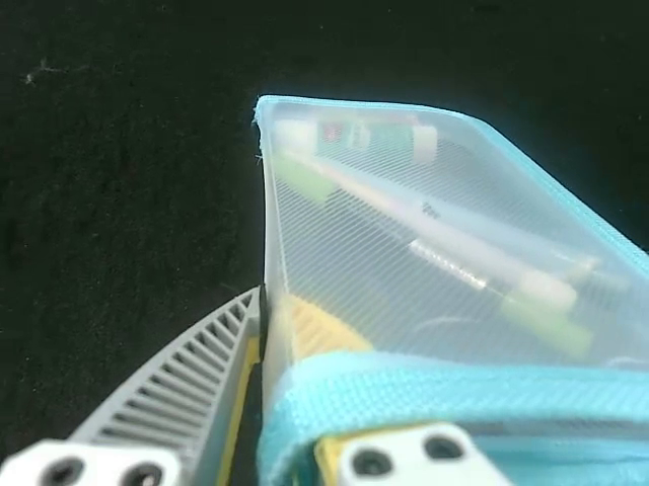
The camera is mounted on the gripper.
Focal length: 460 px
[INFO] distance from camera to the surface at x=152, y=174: 26.2 cm
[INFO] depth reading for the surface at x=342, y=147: 26.0 cm
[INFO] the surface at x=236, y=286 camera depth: 24.1 cm
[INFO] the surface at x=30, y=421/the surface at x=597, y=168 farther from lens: the surface at x=597, y=168
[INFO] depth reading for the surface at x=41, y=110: 27.4 cm
